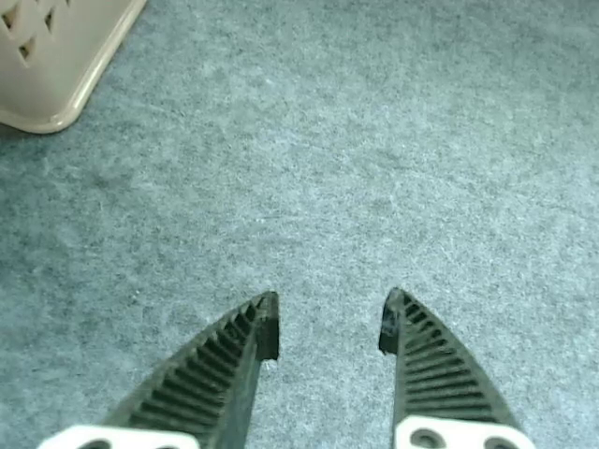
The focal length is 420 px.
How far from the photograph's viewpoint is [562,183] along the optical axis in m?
0.271

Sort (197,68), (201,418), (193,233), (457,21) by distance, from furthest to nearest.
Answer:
(457,21)
(197,68)
(193,233)
(201,418)

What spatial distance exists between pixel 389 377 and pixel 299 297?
0.189ft

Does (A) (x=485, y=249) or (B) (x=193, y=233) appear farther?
(A) (x=485, y=249)

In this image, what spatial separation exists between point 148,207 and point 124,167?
0.079 ft

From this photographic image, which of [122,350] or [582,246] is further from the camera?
[582,246]

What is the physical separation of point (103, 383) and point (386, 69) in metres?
0.232

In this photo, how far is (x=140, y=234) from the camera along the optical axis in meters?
0.201

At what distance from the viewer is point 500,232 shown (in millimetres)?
247

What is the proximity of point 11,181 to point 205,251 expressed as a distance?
9.4 cm

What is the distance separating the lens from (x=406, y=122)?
259 millimetres

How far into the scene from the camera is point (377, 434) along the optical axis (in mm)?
195

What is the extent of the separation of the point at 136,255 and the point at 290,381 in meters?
0.092

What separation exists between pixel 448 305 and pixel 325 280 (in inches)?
2.69

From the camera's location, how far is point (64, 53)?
0.192 m

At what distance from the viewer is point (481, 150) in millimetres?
265

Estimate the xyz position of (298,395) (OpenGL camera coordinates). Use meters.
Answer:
(-0.006, -0.078, -0.193)

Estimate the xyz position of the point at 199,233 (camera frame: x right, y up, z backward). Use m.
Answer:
(-0.055, -0.004, -0.207)

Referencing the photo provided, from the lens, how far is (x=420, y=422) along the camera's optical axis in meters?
0.071

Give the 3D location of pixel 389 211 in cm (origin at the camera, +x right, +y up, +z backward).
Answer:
(4.3, 0.7, -23.5)

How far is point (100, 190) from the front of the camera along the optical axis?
0.203 metres

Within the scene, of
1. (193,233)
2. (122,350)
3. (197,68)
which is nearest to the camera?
(122,350)
